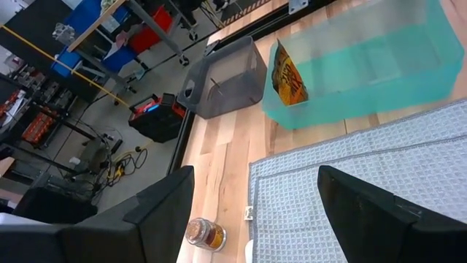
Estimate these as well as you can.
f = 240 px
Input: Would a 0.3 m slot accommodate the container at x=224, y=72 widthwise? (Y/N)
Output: Y.
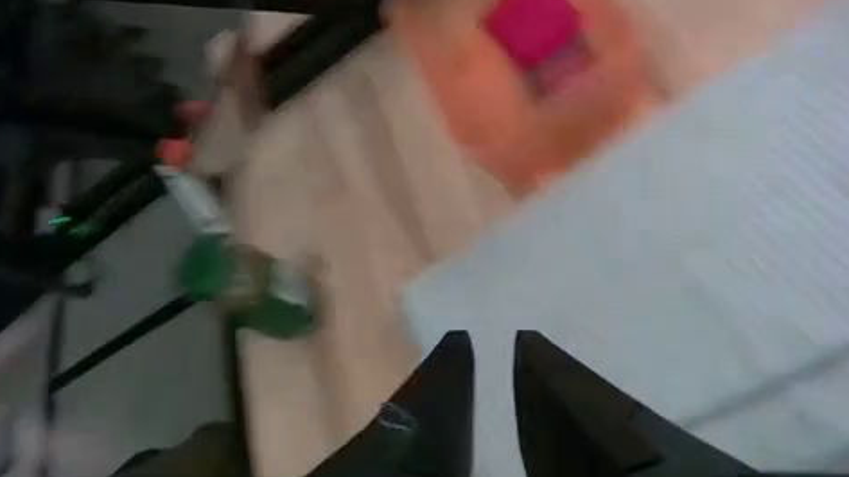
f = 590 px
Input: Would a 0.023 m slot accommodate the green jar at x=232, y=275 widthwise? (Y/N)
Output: N.
